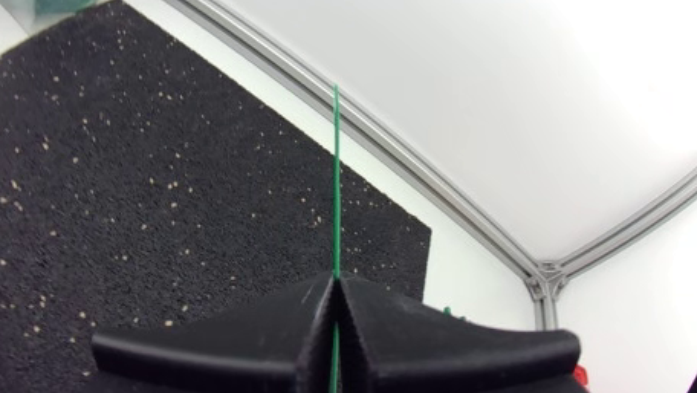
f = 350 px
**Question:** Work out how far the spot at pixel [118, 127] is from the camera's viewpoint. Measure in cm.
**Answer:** The spot at pixel [118, 127] sits about 29.0 centimeters away.

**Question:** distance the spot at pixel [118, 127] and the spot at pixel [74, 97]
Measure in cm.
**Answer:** Estimated: 6.7 centimeters.

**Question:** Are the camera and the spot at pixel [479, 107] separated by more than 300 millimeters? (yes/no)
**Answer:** yes

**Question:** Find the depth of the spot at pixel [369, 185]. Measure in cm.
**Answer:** Looks like 48.9 centimeters.

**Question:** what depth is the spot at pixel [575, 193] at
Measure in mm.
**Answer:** Looks like 559 millimeters.

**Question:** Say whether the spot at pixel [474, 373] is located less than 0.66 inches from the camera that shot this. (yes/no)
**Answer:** no

